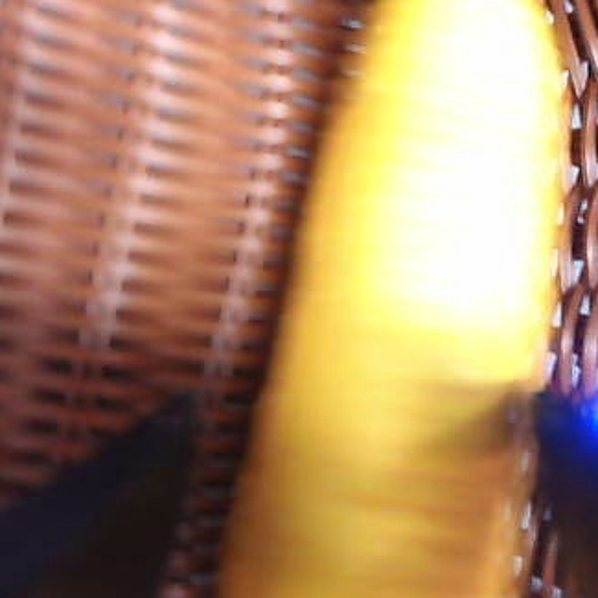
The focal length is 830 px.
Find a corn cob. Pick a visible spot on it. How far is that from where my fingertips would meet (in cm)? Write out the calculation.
Where the fingertips would meet: pixel (365, 416), depth ≈ 13.3 cm
Corn cob: pixel (416, 359), depth ≈ 13.9 cm
Forward = object depth − fingertip depth = 13.9 − 13.3 = 0.6 cm
Right of the fingertips ≈ 0.9 cm
Down from the fingertips ≈ -0.8 cm
Distance = √(forward² + right² + down²) = √(0.6² + 0.9² + (-0.8)²) = 1.3 cm
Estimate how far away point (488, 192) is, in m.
0.147
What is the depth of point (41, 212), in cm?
14.6
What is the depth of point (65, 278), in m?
0.148
